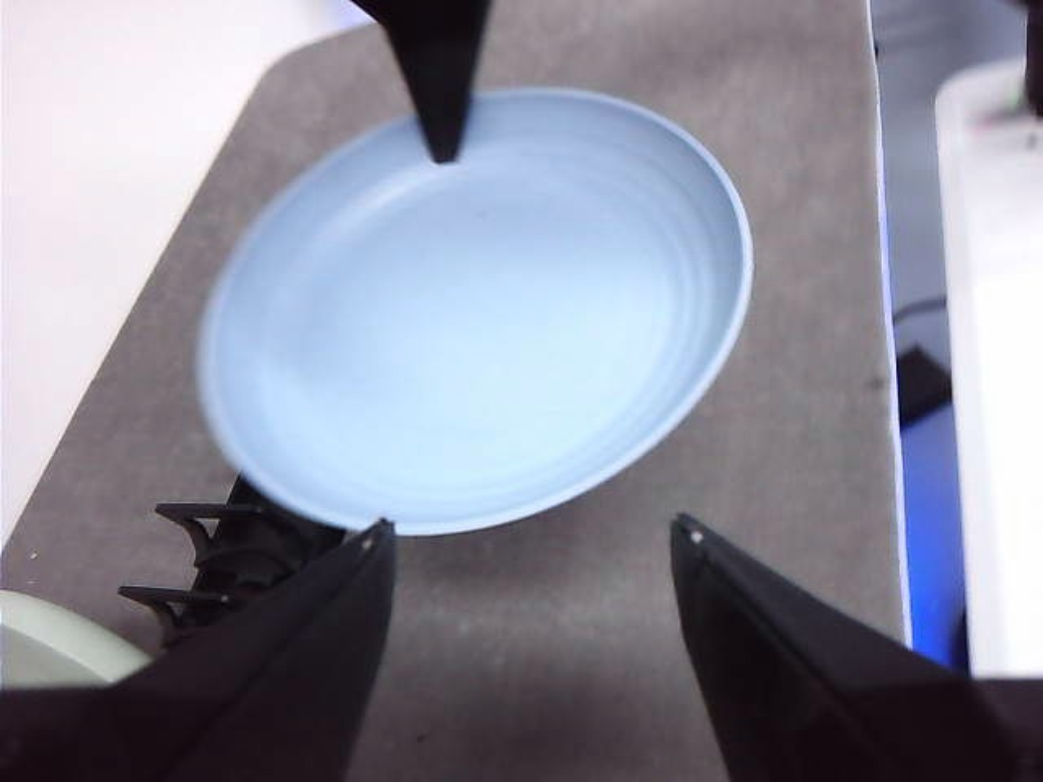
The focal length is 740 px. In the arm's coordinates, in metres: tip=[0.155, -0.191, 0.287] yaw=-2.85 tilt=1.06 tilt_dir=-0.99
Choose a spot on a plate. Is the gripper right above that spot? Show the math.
Plate: pixel (444, 349)
Where the gripper would land: (821, 777)
Offset right in the image ~ -0.075 m
Offset up in the image ~ 0.124 m
Image right, in the arm's axes = (cos(yaw), sin(yaw)) = (cos(-2.85), sin(-2.85)) = (-0.958, -0.287)
Image up, in the arm's axes = (-sin(yaw), cos(yaw)) = (0.287, -0.958)
Move = offset right * image right + offset up * image up = -0.075 * (-0.958, -0.287) + 0.124 * (0.287, -0.958) = (0.107, -0.097) m
Goal = tip + move = (0.155, -0.191) + (0.107, -0.097) = (0.262, -0.288) m
Distance to move = sqrt(0.107**2 + (-0.097)**2) = 0.144 m
Lined up (within 0.02 m)? 0.144 >= 0.02, so no
